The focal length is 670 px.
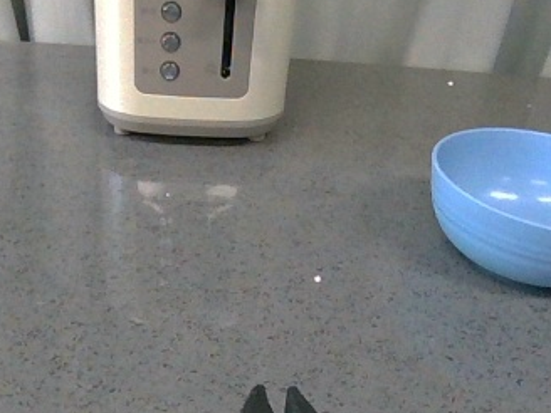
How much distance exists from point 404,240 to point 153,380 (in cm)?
20.1

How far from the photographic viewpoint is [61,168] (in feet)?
1.576

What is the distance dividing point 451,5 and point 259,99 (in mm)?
329

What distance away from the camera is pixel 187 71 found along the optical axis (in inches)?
19.55

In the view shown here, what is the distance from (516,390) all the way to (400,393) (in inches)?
2.23

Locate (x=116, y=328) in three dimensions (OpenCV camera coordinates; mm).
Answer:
(-80, 61, 328)

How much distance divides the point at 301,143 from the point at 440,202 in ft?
0.613

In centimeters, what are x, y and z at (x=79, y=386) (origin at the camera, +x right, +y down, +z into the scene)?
(-8.8, 8.1, 28.8)

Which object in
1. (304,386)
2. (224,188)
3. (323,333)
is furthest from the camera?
(224,188)

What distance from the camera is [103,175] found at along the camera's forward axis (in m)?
0.476

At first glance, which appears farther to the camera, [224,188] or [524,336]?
[224,188]

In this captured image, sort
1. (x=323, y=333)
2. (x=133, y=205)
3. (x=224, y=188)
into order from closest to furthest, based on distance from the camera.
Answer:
(x=323, y=333)
(x=133, y=205)
(x=224, y=188)

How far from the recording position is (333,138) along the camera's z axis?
1.895 feet

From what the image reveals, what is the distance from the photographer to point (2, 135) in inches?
20.59

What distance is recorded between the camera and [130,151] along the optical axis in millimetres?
517

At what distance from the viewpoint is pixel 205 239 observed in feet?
1.359

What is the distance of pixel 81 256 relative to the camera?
38.3 cm

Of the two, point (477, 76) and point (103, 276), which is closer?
point (103, 276)

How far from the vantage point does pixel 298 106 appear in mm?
642

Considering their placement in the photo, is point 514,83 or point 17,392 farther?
point 514,83

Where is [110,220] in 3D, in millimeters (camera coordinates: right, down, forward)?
(-106, 9, 421)

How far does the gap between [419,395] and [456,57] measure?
548mm

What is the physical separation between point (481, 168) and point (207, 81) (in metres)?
0.201
